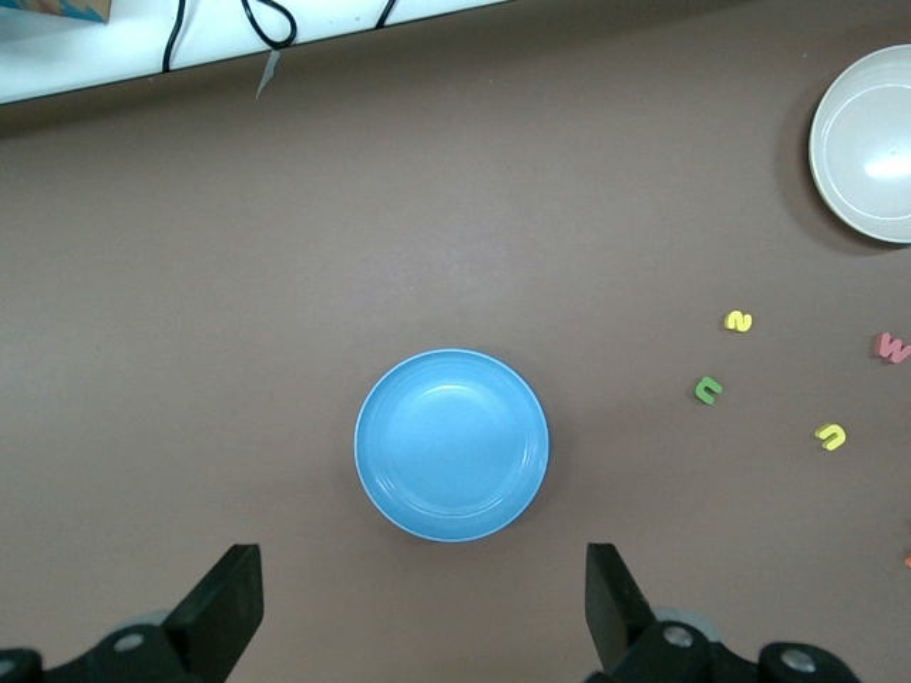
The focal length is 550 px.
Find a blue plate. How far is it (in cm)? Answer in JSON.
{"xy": [450, 434], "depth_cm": 57.7}
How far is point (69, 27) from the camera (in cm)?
58.3
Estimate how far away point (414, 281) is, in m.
0.579
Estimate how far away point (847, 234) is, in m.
0.575
